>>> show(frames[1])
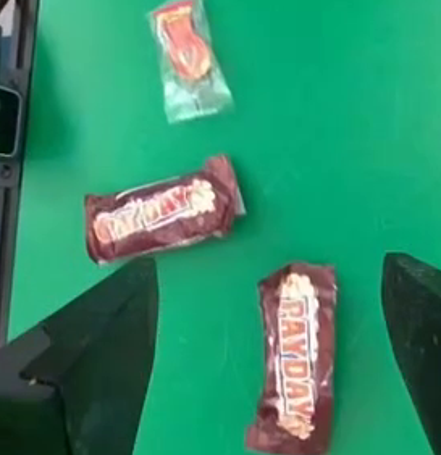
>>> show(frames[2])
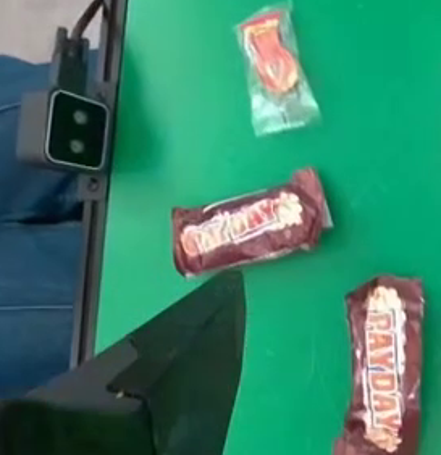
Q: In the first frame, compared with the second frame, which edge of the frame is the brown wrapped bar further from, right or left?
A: right
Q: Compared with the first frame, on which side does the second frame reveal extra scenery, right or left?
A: left
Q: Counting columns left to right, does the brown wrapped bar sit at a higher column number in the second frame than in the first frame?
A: yes
